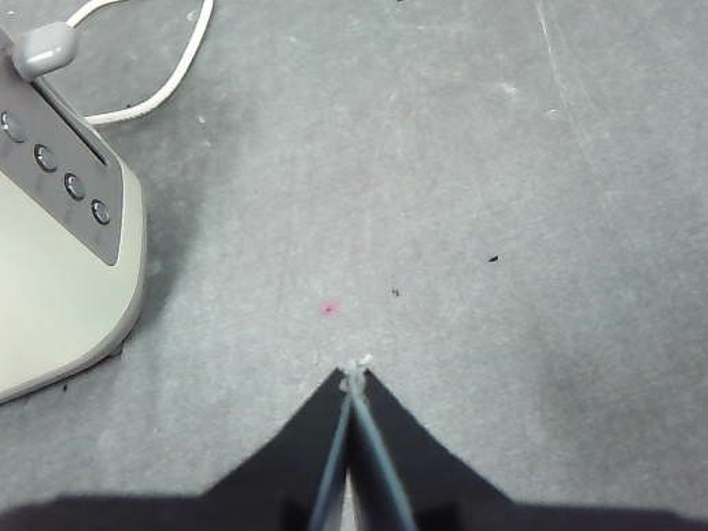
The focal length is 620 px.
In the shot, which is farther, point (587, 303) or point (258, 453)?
point (587, 303)

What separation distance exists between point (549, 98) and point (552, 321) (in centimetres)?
14.6

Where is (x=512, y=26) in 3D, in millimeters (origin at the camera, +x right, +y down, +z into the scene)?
(103, -156, 403)

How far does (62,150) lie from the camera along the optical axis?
30.8 centimetres

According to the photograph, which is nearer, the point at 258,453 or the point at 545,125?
the point at 258,453

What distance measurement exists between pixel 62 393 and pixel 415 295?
203 mm

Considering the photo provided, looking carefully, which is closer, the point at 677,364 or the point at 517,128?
the point at 677,364

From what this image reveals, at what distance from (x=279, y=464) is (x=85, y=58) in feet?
1.820

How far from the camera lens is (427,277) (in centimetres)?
31.7

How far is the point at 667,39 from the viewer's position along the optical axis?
0.356 m

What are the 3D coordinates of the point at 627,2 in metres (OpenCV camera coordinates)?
(0.170, -0.164, 0.383)

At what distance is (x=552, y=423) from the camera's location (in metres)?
0.259

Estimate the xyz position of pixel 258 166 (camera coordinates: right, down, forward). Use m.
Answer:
(-0.062, -0.064, 0.403)

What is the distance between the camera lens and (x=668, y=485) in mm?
234

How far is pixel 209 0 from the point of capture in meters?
0.534

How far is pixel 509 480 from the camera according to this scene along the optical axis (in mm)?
251

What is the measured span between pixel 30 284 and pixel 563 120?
11.30 inches

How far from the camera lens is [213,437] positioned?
0.304m

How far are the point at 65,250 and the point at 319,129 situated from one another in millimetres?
179

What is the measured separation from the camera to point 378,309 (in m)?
0.315

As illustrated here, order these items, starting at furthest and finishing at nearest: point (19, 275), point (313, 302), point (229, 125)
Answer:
point (229, 125) → point (313, 302) → point (19, 275)

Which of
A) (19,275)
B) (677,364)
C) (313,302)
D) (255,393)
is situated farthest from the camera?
(313,302)

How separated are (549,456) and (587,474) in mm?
16
